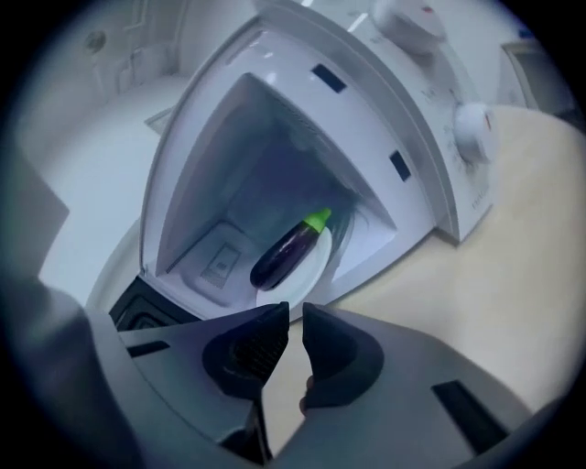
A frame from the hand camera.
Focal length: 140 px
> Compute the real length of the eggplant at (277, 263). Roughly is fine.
Maybe 16 cm.
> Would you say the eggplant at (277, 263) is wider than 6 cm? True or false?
False
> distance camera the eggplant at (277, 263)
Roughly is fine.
The camera is 18 cm from the eggplant at (277, 263).
